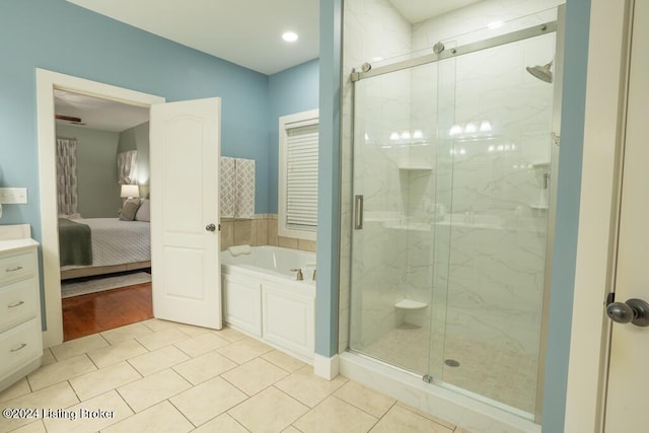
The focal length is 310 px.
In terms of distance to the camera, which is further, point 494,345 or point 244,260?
point 244,260

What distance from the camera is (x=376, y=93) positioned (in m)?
2.35

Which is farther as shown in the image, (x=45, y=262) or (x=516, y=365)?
(x=45, y=262)

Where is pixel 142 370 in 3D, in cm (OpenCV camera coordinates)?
(-127, 108, 219)

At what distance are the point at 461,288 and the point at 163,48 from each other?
352cm

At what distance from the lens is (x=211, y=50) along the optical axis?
3.29 metres

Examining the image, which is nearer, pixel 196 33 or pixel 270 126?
pixel 196 33

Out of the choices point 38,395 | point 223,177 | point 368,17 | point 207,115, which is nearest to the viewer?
point 38,395

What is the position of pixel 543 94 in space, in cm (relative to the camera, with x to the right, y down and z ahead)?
(151, -84, 218)

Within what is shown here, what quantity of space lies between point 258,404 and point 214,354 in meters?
0.74

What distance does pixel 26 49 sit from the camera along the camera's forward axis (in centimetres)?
232

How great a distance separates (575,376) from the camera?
101 cm

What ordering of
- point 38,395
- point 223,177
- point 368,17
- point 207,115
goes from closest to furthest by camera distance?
point 38,395
point 368,17
point 207,115
point 223,177

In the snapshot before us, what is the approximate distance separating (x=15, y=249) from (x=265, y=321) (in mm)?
1721

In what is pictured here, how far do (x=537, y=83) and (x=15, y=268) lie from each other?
368cm

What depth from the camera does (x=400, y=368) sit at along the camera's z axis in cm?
200

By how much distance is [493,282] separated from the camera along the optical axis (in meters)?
2.48

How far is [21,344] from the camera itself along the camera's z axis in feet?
6.61

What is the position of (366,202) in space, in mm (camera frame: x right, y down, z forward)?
(314, -106, 2344)

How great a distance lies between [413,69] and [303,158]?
1.53 meters

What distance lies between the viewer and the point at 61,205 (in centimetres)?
673

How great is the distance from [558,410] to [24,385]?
2.95 metres

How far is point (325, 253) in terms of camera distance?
2.13 m
